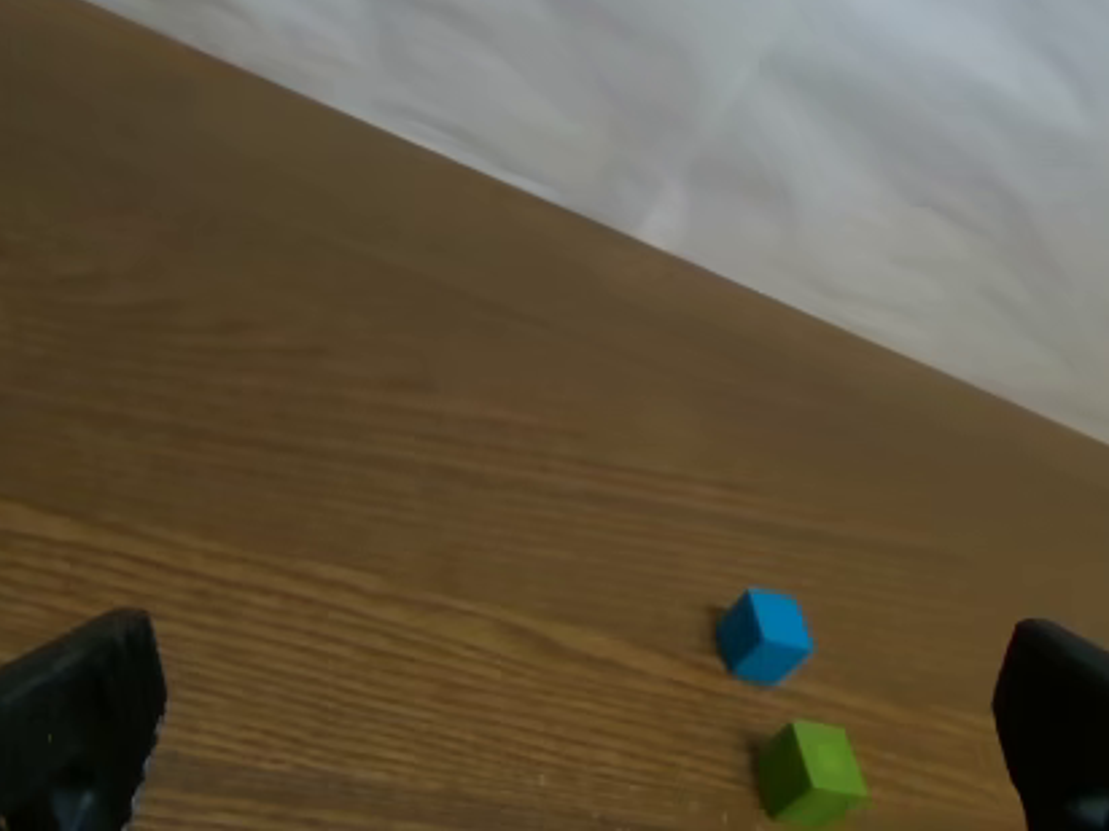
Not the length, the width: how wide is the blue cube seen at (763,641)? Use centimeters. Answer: 4.0 cm
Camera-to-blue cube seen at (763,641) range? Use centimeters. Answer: 35.6 cm
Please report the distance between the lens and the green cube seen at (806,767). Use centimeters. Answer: 31.3 cm
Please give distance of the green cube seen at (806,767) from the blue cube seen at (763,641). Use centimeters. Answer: 5.4 cm
